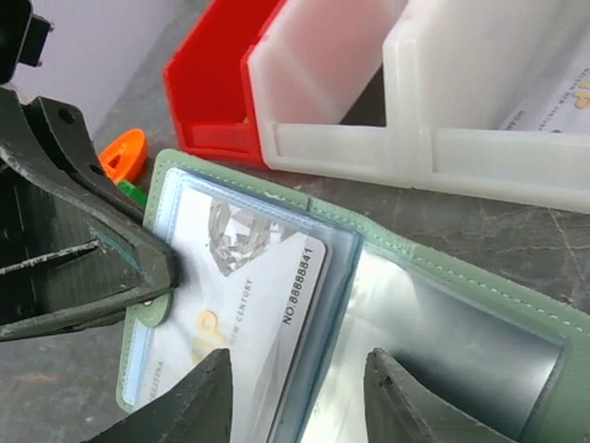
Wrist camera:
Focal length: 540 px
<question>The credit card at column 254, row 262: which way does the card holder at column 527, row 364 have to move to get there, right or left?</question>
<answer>left</answer>
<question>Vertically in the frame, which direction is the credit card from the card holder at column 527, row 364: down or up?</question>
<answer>up</answer>
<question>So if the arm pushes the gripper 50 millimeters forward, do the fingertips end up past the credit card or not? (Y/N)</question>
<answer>Y</answer>
